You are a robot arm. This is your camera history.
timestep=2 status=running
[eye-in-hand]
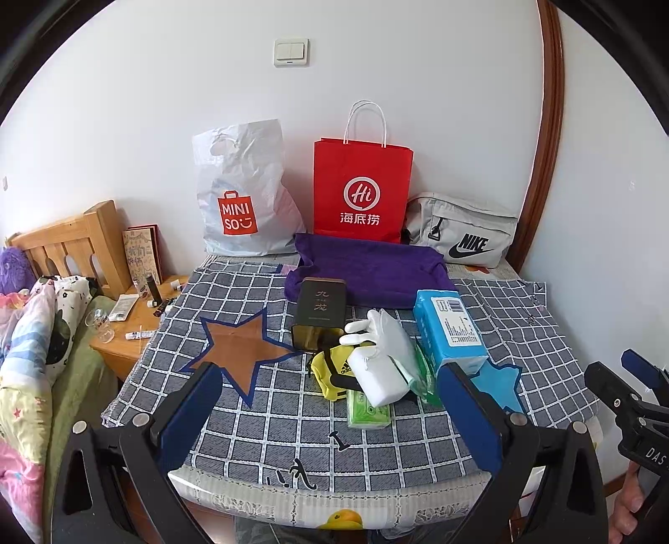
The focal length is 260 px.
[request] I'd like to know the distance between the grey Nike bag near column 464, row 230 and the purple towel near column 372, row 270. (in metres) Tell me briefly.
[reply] Roughly 0.278 m in a straight line.
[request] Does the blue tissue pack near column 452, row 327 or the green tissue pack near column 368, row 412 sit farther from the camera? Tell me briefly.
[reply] My answer is the blue tissue pack.
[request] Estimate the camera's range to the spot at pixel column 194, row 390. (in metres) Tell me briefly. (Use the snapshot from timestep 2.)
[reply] 0.081 m, roughly.
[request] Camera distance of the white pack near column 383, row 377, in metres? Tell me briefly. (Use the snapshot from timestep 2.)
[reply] About 0.304 m.
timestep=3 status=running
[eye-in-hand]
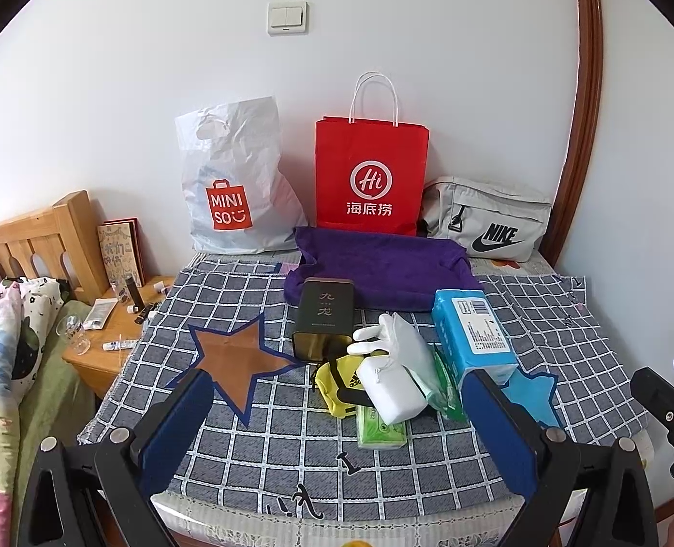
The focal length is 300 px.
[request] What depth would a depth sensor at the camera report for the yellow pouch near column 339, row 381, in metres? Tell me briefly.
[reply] 0.356 m, roughly.
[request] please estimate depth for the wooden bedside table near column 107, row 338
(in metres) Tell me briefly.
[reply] 0.605 m from the camera.
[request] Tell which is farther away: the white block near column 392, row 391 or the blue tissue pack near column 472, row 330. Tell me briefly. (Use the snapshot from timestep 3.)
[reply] That's the blue tissue pack.
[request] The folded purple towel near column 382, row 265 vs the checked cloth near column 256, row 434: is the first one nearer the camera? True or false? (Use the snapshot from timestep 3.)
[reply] false
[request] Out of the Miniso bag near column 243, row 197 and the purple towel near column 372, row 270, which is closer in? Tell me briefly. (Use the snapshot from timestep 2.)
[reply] Should be the Miniso bag.
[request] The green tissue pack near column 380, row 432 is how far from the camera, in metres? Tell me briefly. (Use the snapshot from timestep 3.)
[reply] About 0.291 m.
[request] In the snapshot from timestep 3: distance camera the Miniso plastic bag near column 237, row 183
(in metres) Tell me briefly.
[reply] The camera is 0.497 m from the Miniso plastic bag near column 237, row 183.
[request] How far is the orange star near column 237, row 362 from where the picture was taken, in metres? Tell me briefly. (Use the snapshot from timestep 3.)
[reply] Looks like 0.394 m.
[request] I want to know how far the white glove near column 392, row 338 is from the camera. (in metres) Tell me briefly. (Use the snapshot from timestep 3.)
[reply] I'd say 0.363 m.
